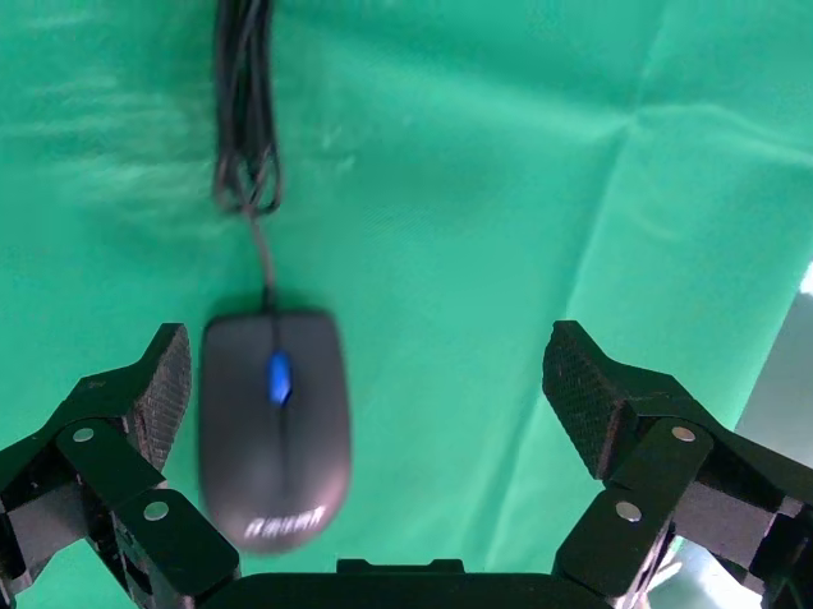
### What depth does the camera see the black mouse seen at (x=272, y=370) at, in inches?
about 7.4 in

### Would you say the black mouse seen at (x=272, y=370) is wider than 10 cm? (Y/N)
N

